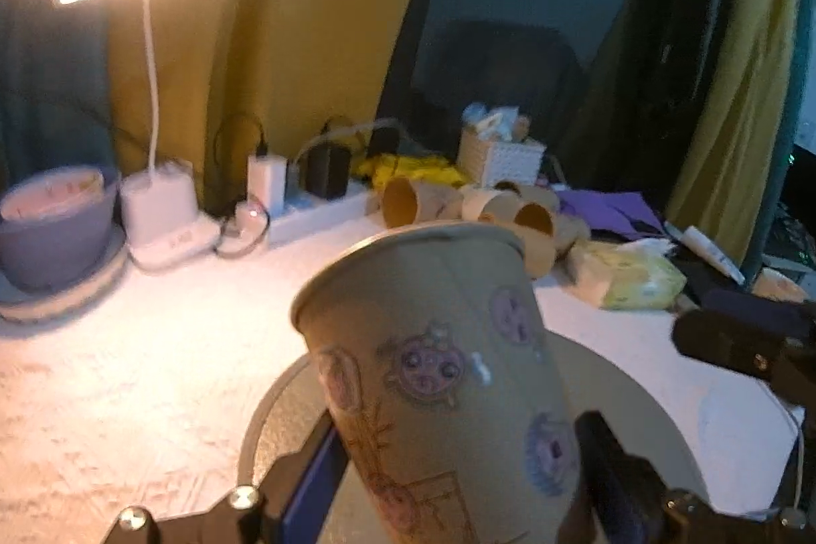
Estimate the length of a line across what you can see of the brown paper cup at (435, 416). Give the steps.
True span ≈ 5.5 cm
Edge pixels: (346, 443), (560, 379)
Apparent span = √((560 - 346)² + (443 - 379)²) = 223 px
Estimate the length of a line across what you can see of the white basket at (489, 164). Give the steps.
True span ≈ 12.1 cm
Edge pixels: (458, 153), (539, 168)
Apparent span = √((539 - 458)² + (168 - 153)²) = 82 px
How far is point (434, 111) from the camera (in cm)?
61.6
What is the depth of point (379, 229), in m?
0.497
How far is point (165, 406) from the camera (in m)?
0.213
